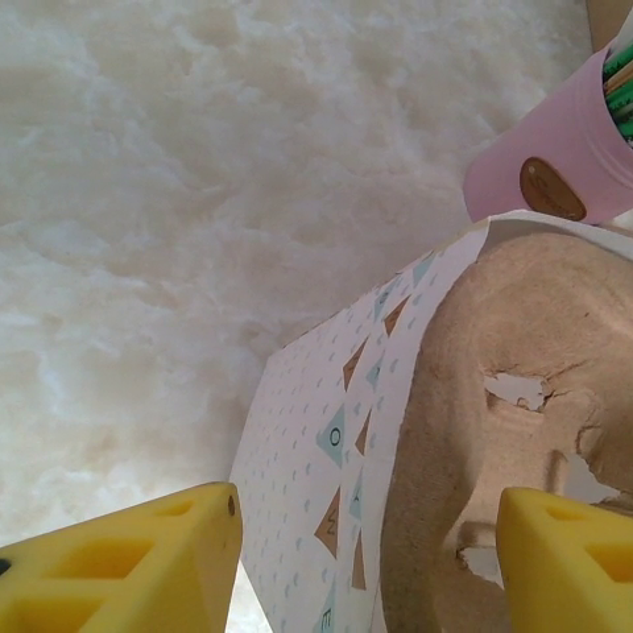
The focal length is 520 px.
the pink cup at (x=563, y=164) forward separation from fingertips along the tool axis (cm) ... 28.6
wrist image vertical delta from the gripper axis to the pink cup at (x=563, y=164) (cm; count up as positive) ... +1.5
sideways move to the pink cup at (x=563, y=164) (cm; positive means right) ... +12.9
